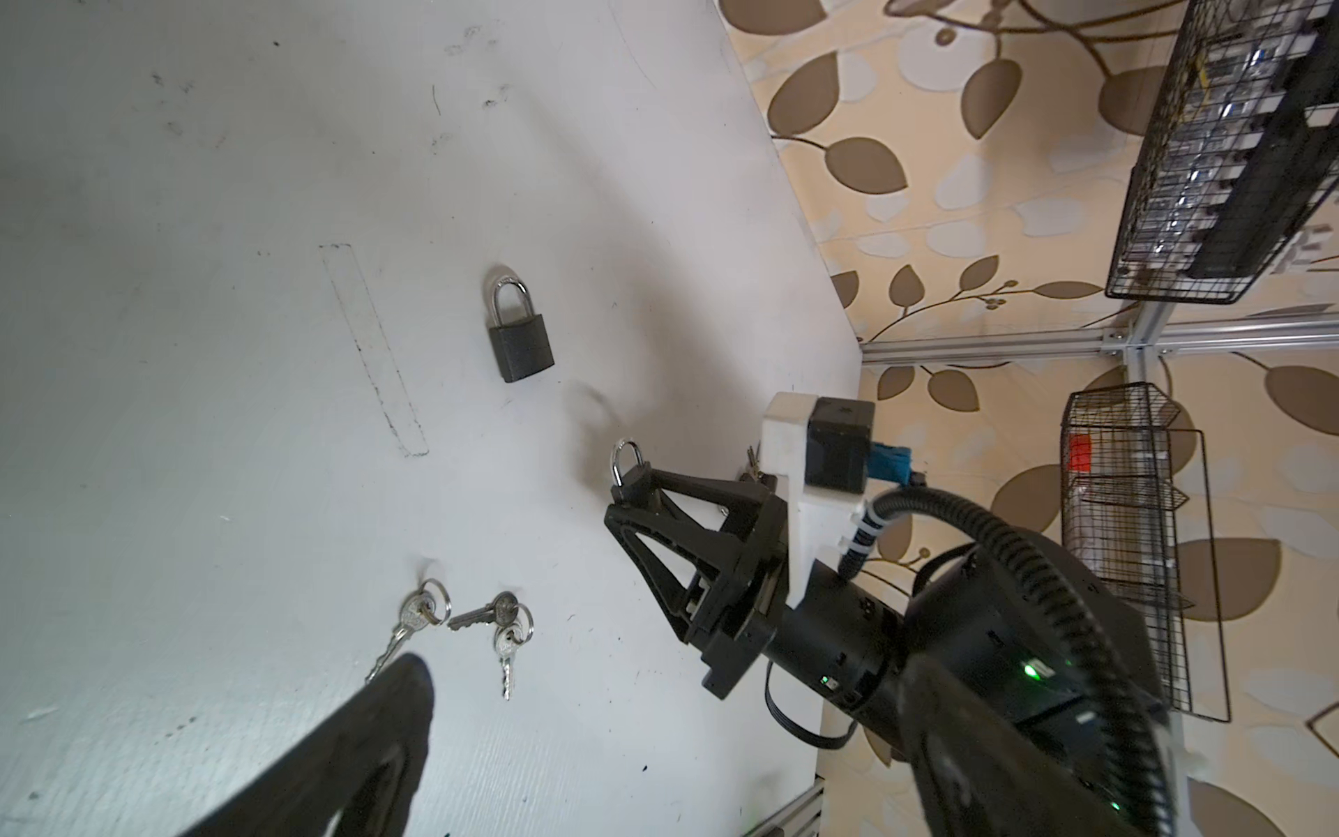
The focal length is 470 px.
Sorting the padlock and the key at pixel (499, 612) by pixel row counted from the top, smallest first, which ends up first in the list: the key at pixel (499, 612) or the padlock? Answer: the padlock
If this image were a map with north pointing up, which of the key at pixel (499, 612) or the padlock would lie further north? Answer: the padlock
